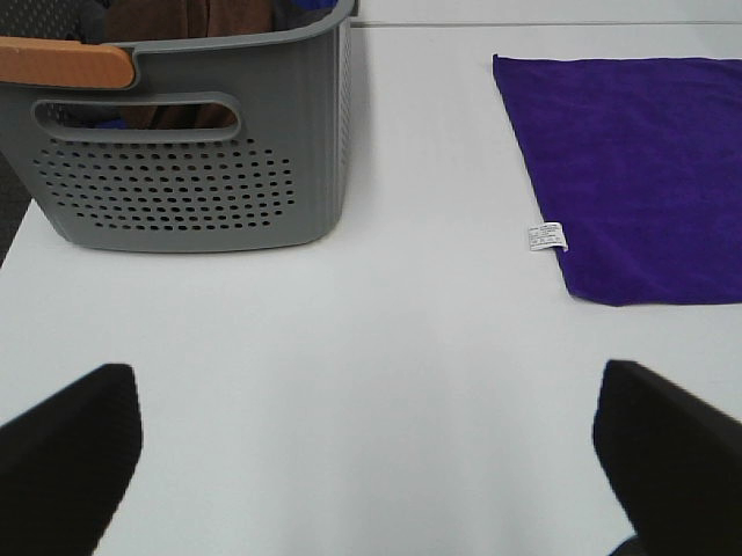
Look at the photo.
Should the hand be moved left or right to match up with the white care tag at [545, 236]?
Looks like right.
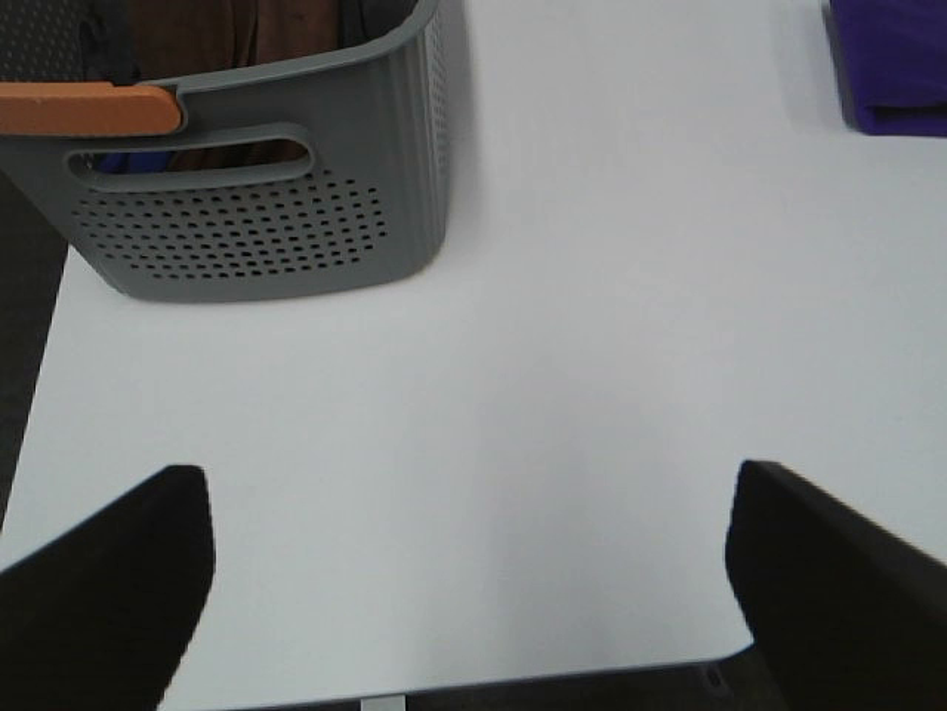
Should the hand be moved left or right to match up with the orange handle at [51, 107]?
Looks like left.
